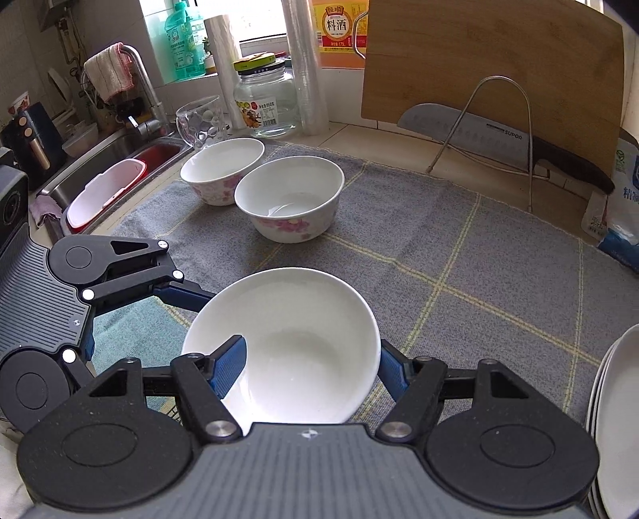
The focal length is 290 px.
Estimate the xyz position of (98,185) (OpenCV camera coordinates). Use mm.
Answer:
(-502, -210, 559)

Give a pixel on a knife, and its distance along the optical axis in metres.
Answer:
[499,140], 0.275 metres

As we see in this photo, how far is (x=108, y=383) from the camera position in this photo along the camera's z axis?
72 millimetres

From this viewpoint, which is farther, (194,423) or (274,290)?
(274,290)

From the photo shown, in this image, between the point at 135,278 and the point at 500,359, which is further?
the point at 500,359

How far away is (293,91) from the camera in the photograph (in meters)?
0.437

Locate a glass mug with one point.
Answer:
(200, 122)

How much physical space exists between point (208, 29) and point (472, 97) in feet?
1.522

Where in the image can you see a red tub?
(108,192)

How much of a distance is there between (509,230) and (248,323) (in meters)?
0.286

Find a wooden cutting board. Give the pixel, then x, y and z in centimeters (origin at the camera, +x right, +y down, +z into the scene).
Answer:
[491, 68], at (21.8, -24.5, 24.0)

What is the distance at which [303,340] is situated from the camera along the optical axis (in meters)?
0.169

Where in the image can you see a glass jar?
[266,100]

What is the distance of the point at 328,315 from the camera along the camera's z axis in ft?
0.536

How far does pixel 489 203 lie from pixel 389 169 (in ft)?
0.450

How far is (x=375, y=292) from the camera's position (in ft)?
0.813

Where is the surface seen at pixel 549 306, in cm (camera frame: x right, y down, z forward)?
(22.3, 3.0, 20.8)

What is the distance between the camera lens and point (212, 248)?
1.021 ft

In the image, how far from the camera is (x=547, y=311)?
0.674 feet

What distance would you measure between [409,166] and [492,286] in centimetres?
20.9

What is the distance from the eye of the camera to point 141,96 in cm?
75.0

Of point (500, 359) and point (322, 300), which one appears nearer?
point (322, 300)
